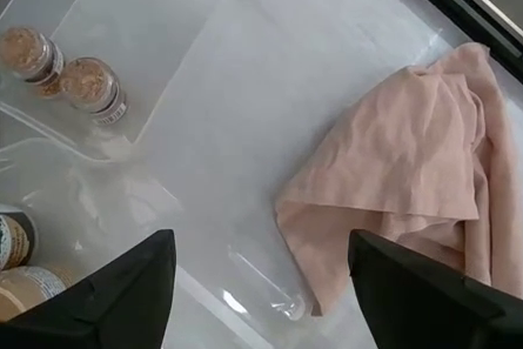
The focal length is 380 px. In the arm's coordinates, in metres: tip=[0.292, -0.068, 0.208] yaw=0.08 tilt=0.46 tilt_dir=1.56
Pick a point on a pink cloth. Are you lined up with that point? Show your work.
Pink cloth: pixel (423, 168)
Where the gripper would land: (232, 227)
Error right in the picture ≈ 0.136 m
Error up in the picture ≈ 0.042 m
Picture right, in the arm's axes = (cos(yaw), sin(yaw)) = (cos(0.08), sin(0.08)) = (0.997, 0.080)
Picture up, in the arm's axes = (-sin(yaw), cos(yaw)) = (-0.080, 0.997)
Move = error right × picture right + error up × picture up = 0.136 × (0.997, 0.080) + 0.042 × (-0.080, 0.997) = (0.132, 0.053) m
Target = tip + move = (0.292, -0.068) + (0.132, 0.053) = (0.424, -0.015) m
Distance to move = √(0.132² + 0.053²) = 0.142 m
Lined up (within 0.02 m)? 0.142 ≥ 0.02, so no
